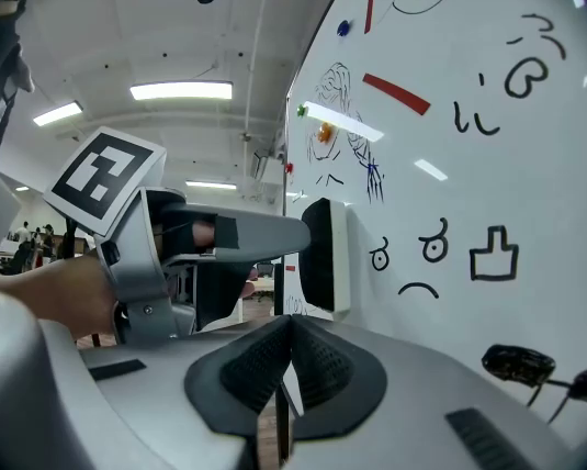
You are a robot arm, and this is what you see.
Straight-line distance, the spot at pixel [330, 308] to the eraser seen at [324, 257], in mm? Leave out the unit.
48

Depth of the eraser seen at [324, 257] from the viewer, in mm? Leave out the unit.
156

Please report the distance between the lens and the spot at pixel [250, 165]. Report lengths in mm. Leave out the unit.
3434

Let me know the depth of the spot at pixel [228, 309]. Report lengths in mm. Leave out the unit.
154

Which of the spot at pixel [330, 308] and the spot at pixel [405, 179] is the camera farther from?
spot at pixel [330, 308]

